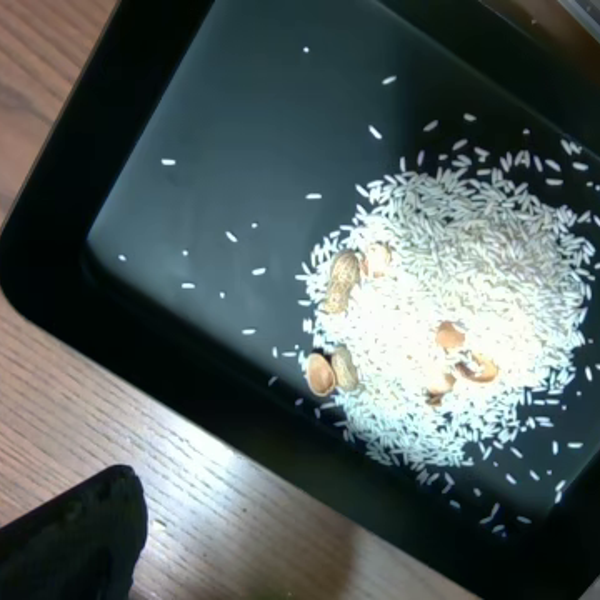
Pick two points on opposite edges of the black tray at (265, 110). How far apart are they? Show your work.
Actual span ≈ 18.8 cm
Edge pixels: (275, 470), (539, 50)
Span in the image = √((539 - 275)² + (470 - 50)²) = 496 px
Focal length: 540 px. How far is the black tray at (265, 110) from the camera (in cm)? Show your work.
Depth = focal length × actual span / span in the image = 540 × 18.8 / 496 = 20.5 cm
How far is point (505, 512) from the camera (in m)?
0.258
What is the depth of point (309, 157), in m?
0.229
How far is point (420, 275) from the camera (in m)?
0.235
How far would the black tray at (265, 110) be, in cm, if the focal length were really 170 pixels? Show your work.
Depth = focal length × actual span / span in the image = 170 × 18.8 / 496 = 6.4 cm
